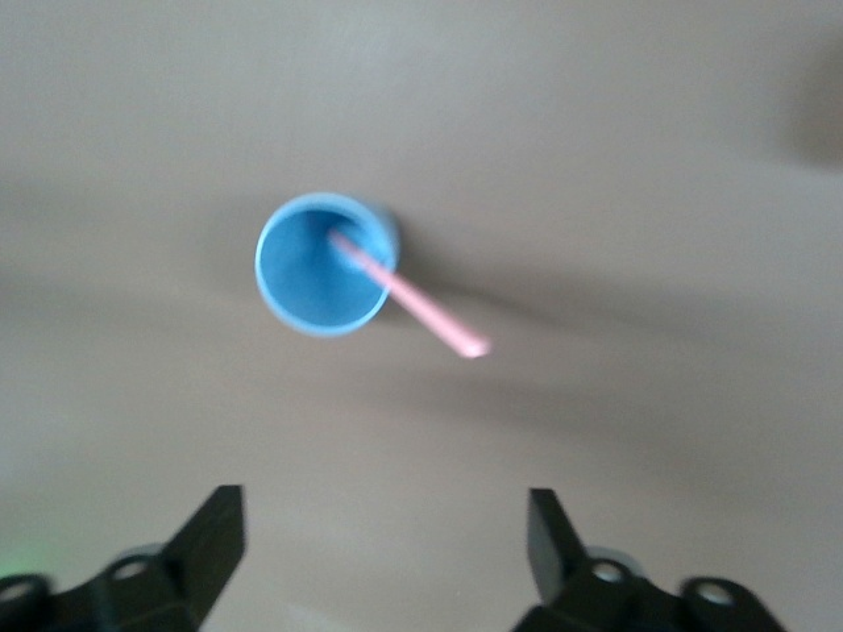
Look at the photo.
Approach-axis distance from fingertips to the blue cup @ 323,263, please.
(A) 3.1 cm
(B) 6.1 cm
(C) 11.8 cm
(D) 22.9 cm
D
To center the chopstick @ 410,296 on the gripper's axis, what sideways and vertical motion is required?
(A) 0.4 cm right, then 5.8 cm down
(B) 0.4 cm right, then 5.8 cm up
B
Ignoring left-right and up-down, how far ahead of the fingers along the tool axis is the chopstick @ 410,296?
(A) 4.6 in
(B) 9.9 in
A
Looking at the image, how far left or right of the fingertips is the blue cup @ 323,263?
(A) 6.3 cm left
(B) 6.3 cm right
A
